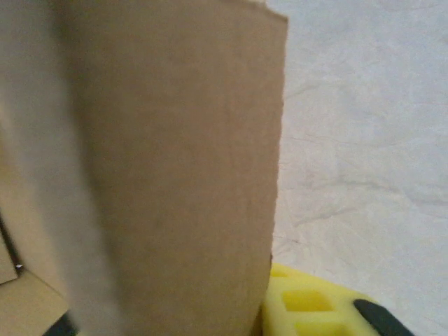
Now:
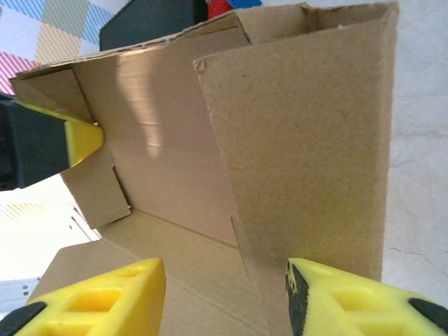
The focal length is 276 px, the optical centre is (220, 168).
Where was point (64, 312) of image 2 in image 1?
on the gripper
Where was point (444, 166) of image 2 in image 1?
[381, 218]
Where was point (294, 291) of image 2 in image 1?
on the gripper
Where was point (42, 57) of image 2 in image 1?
out of view
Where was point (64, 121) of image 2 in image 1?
out of view
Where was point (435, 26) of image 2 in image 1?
[375, 79]
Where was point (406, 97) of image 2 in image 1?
[348, 144]
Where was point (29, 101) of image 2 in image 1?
out of view
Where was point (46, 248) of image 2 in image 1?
out of view
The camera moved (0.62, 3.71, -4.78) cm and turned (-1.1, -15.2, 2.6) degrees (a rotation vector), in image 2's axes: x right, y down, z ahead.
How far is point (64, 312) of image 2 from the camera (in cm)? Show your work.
In image 1: it moves with the camera, so can't triangulate
Estimated depth ≈ 6.0 cm
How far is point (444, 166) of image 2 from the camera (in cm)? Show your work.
In image 1: (381, 218)
Lens distortion: small
Corrected for the turn = (381, 218) rotated by (1.1, 15.2, -2.6) degrees = (502, 213)
Shift in x = 502 - 444 = 58 px
Pixels from centre = 502 - 220 = 282 px
Depth = (focal length × move right - pixels from centre × move ahead) / shift = (276 × 0.62 - 282 × (-4.78)) / 58 = (171.12 - (-1347.96)) / 58 = 1519.08 / 58 = 26.2 cm
